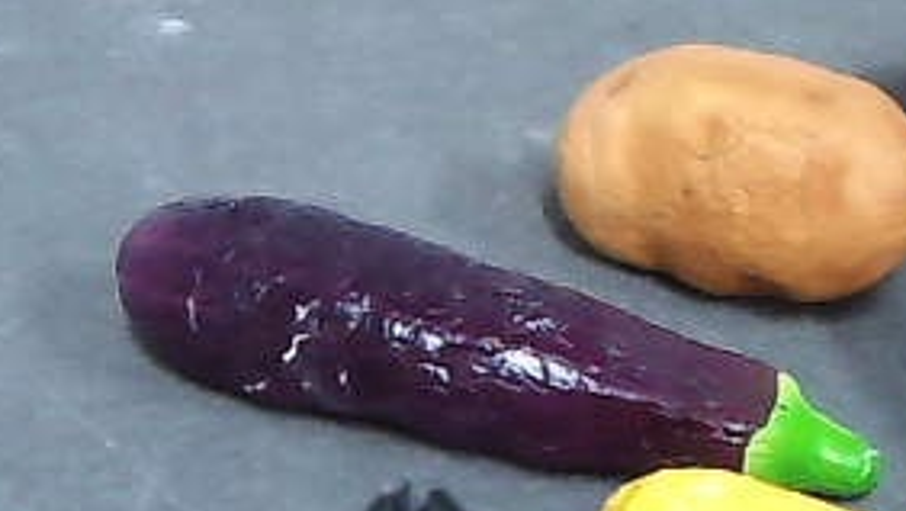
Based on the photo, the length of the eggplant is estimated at 6.6 inches.
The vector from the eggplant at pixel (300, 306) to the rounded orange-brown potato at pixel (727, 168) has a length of 4.2 inches.
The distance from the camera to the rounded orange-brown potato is 13.5 inches.
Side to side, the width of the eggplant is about 1.6 inches.
